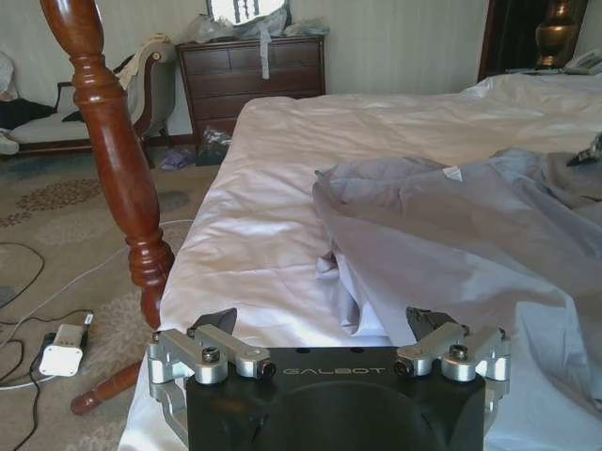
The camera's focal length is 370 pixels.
**Question:** The point at column 507, row 54 is further than the point at column 156, row 56 by how much (cm)?
**Answer:** 73

**Question:** Need depth of the point at column 97, row 350 from the camera. I need it in cm.
**Answer:** 123

**Question:** What's the distance between the point at column 26, row 138 and the point at column 97, row 350 (cm)?
**Answer:** 237

**Question:** Determine whether the point at column 416, row 57 is located at a distance greater than 780 cm from the camera. (yes/no)
**Answer:** No.

**Question:** Range to the point at column 412, row 193 (cm)?
**Answer:** 65

**Question:** From where this photo was taken, how far away is the point at column 26, row 138 (cm)?
**Answer:** 279

**Question:** Quick one: depth of the point at column 565, row 303 (cm)?
**Answer:** 28

